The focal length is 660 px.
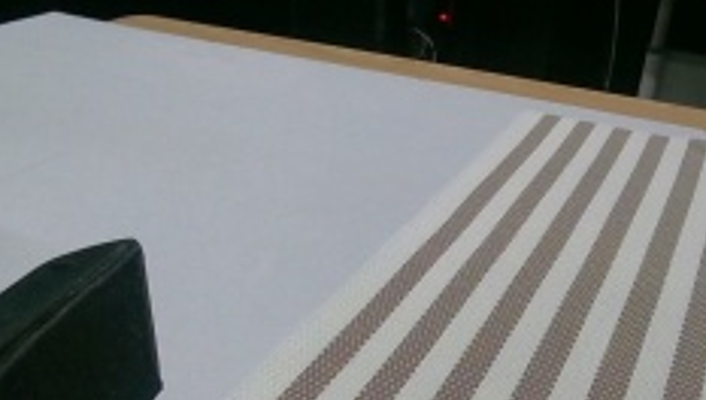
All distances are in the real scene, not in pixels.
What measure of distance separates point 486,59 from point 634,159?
1.62 metres

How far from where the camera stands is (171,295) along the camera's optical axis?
271 millimetres

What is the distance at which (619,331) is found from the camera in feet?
0.77

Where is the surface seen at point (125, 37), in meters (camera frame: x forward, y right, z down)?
(0.608, -0.196, -0.140)

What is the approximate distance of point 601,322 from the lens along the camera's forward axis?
239 mm

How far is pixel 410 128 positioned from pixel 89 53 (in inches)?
11.96

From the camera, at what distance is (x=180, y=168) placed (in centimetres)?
37.4

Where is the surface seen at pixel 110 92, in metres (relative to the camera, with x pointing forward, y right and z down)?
(0.485, -0.168, -0.074)

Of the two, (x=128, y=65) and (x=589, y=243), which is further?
(x=128, y=65)

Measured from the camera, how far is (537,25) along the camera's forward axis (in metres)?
1.72

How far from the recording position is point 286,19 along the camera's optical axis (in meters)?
1.60

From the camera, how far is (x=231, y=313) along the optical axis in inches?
10.18

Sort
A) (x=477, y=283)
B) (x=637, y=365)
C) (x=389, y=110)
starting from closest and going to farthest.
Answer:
(x=637, y=365)
(x=477, y=283)
(x=389, y=110)

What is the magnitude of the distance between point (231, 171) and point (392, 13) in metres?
1.64

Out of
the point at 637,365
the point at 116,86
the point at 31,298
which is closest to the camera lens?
the point at 31,298

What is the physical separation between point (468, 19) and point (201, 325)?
184.7 cm

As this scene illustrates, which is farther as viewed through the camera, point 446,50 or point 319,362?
point 446,50

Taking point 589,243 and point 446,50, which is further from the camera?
point 446,50

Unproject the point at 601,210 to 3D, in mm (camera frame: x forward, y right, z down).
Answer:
(310, 121, 5)

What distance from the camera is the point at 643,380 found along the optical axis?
0.694ft

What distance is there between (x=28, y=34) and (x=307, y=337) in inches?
19.66

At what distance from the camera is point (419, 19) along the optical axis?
6.783 ft

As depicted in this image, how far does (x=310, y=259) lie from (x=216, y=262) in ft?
0.13
